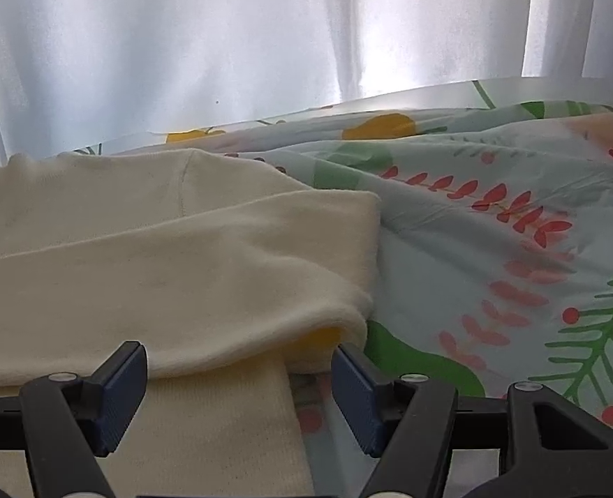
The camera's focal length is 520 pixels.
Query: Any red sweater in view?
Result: nope
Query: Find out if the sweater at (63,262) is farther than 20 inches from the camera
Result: nope
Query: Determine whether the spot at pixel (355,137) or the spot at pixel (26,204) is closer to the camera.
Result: spot at pixel (26,204)
